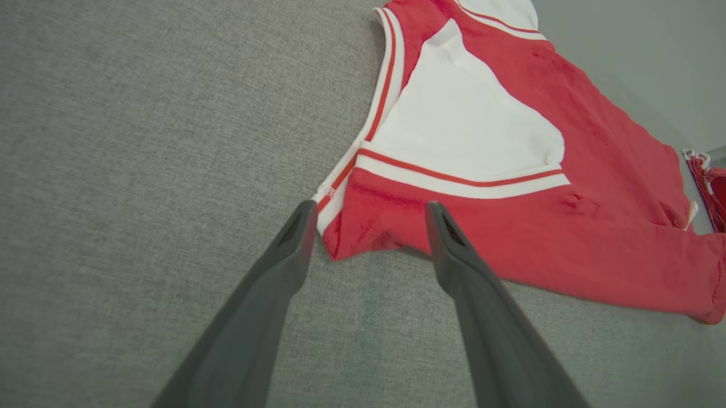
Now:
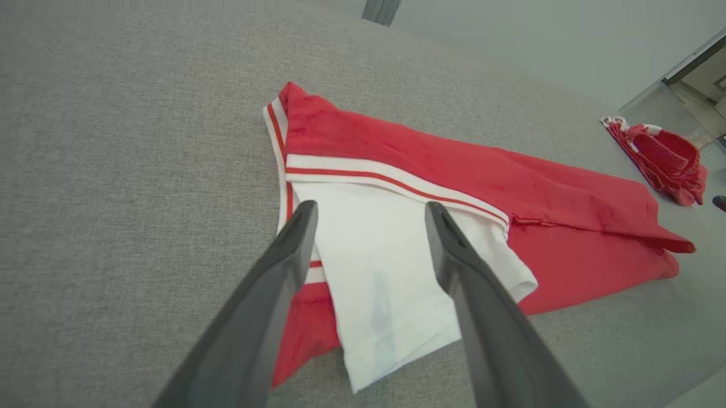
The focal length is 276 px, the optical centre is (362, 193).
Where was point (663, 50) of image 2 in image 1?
out of view
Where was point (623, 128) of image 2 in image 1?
[704, 166]
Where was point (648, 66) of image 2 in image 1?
out of view
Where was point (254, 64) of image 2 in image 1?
out of view
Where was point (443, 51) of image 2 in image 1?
[549, 24]
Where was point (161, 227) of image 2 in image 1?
[257, 81]
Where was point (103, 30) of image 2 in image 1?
out of view
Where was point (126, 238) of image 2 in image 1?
[223, 80]
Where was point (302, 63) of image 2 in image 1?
out of view
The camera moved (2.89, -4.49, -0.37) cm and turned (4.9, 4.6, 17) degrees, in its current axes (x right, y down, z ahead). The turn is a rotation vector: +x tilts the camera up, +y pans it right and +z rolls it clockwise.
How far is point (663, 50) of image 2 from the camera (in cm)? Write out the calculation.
In image 1: out of view, so can't triangulate
Depth by eye ~ 79.2 cm
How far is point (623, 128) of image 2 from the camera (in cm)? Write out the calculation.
In image 1: (704, 166)
Lens distortion: too large to triangulate
Depth by eye ~ 44.3 cm
